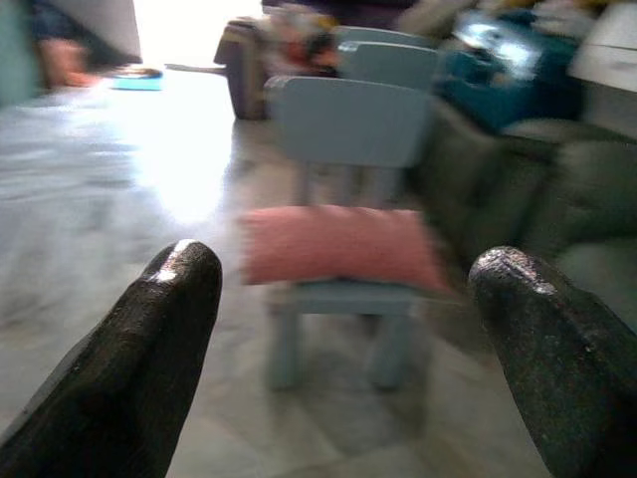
[INFO] the spot at pixel 390,451 distance from viewpoint: 85.0cm
[INFO] the spot at pixel 382,394/the spot at pixel 585,327 closer to camera: the spot at pixel 585,327
[INFO] straight-line distance the spot at pixel 520,263 to the spot at pixel 585,327: 2.4cm
[INFO] distance from camera to the spot at pixel 520,263: 8.9cm
[INFO] depth to the spot at pixel 154,264: 8.7cm
[INFO] spatial distance the spot at pixel 566,163 to the spot at pixel 382,394: 67.3cm
[INFO] distance camera to the spot at pixel 566,163: 88.2cm
[INFO] estimated depth of the spot at pixel 368,412: 91.7cm
